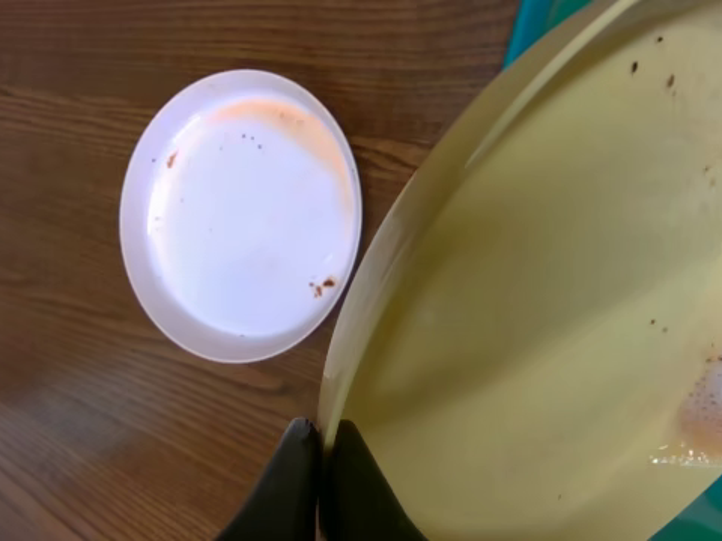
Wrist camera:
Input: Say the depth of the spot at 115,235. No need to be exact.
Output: 37 centimeters, roughly.
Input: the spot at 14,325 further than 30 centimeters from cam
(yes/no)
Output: Yes
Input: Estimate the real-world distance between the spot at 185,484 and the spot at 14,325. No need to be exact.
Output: ~22 centimeters
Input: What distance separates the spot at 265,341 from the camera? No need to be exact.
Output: The spot at 265,341 sits about 31 centimeters away.
